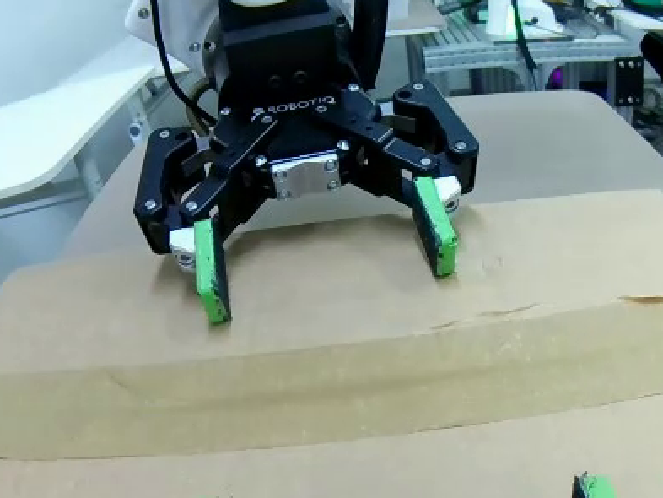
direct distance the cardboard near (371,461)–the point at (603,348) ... 9.0 centimetres
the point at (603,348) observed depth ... 19.4 centimetres
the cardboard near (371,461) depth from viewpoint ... 17.1 centimetres
